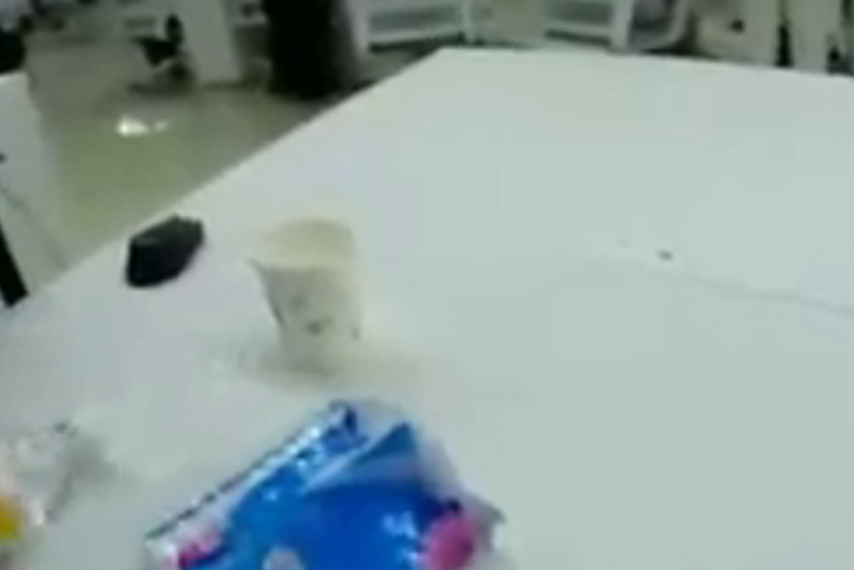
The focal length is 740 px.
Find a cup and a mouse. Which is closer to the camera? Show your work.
Cup: at (316, 316), depth ≈ 46.3 cm
Mouse: at (169, 243), depth ≈ 64.4 cm
Comparison: 46.3 < 64.4
Closer to the camera: cup
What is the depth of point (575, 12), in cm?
269.2
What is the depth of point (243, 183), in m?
0.819
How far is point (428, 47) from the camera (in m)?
3.078
